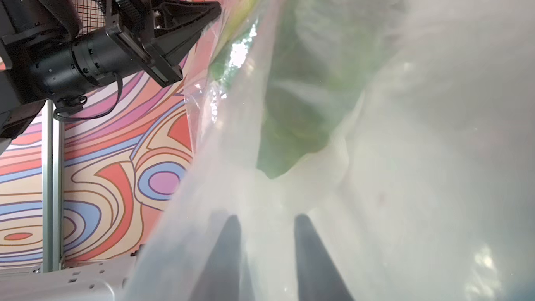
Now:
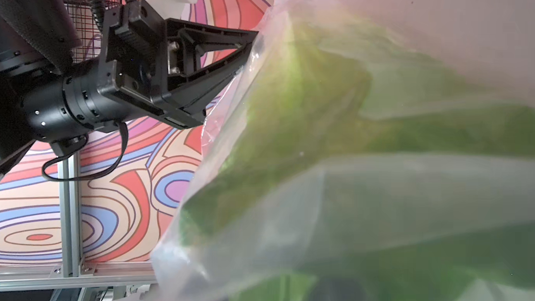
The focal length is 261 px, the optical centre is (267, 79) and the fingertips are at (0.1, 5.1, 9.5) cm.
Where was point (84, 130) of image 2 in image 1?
[86, 86]
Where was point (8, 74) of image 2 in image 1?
[26, 43]
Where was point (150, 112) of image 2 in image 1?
[140, 63]
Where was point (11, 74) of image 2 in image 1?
[29, 44]
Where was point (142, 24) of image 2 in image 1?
out of view
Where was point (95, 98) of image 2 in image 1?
[99, 52]
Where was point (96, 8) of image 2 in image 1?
out of view
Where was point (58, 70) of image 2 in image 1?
[68, 36]
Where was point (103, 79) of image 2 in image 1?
[110, 25]
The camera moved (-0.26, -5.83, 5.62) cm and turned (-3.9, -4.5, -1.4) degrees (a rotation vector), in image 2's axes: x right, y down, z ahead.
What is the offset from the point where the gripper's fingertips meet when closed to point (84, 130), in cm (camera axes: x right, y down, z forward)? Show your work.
Same point in image 1: (86, 86)
Lens distortion: small
Corrected for the turn = (86, 86) rotated by (3.9, 4.5, 1.4) degrees = (115, 64)
Shift in y = 64 - 130 = -66 px
Pixels from centre = 64 - 79 = -15 px
Depth = (focal length * move down - pixels from centre * move ahead) / shift = (261 * (-5.83) - (-15) * 5.62) / (-66) = (-1521.63 - (-84.3)) / (-66) = -1437.33 / (-66) = 21.8 cm
Right of the camera ~ -15.3 cm
Down from the camera ~ 4.0 cm
From the fingertips = (right, down, depth) - fingertips = (-15.3, 4.0, 21.8) - (0.1, 5.1, 9.5) = (-15.4, -1.1, 12.3) cm
Would closing now pinch that exact spot? no
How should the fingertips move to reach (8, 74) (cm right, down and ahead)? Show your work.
Same point in image 1: (26, 43)
Lens distortion: small
Corrected for the turn = (26, 43) rotated by (3.9, 4.5, 1.4) degrees = (60, 22)
Shift in x = 60 - 8 = 52 px
Pixels from centre = 60 - 267 = -207 px
Depth = (focal length * move right - pixels from centre * move ahead) / shift = (261 * (-0.26) - (-207) * 5.62) / 52 = (-67.86 - (-1163.34)) / 52 = 1095.48 / 52 = 21.1 cm
Right of the camera = (x - centre x) * depth / focal length = (8 - 267) * 21.1 / 261 = -20.9 cm
Down from the camera = (y - centre y) * depth / focal length = (74 - 79) * 21.1 / 261 = -0.4 cm
From the fingertips = (right, down, depth) - fingertips = (-20.9, -0.4, 21.1) - (0.1, 5.1, 9.5) = (-21.0, -5.5, 11.6) cm
Would closing now pinch that exact spot? no
